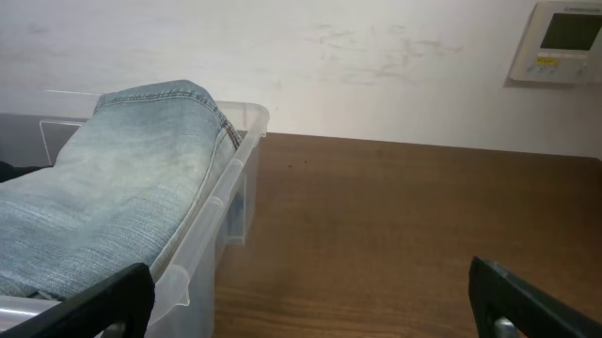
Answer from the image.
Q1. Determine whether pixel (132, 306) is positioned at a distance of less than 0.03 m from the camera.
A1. no

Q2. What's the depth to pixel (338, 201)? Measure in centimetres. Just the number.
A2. 43.3

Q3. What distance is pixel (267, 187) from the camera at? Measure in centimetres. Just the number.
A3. 45.6

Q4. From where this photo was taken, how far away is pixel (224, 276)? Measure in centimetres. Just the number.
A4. 30.8

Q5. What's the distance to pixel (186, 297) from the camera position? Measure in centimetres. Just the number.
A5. 13.8

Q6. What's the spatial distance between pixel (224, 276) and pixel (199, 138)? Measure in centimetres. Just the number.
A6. 14.3

